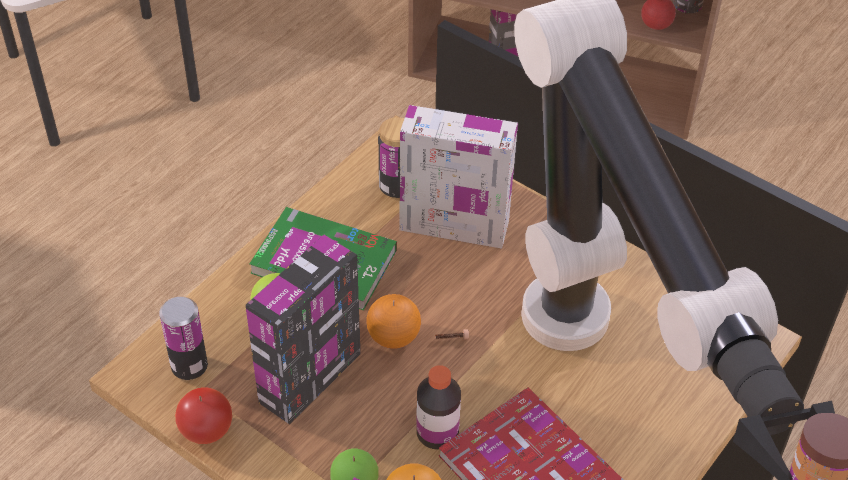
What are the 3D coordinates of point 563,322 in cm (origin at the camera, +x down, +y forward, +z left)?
(12.1, 196.1, -20.5)

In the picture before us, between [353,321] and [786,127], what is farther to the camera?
[786,127]

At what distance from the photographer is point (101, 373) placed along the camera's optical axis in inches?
76.03

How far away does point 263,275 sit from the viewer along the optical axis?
2.053 metres

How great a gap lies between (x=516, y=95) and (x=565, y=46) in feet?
2.065

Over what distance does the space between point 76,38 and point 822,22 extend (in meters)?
2.093

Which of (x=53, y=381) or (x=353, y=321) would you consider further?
(x=53, y=381)

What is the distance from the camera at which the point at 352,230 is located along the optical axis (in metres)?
2.091

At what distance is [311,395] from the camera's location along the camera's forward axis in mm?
1889

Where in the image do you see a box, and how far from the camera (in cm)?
(456, 175), 200.2 cm

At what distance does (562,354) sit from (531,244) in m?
0.184

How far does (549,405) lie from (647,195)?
0.409m

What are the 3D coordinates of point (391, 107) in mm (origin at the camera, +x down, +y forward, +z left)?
(-350, 3522, 86)

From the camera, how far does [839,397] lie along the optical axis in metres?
2.926

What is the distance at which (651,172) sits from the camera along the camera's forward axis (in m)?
1.636

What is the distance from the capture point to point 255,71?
3609 mm

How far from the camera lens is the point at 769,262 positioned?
213.3 centimetres

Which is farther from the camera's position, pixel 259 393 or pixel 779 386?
pixel 259 393
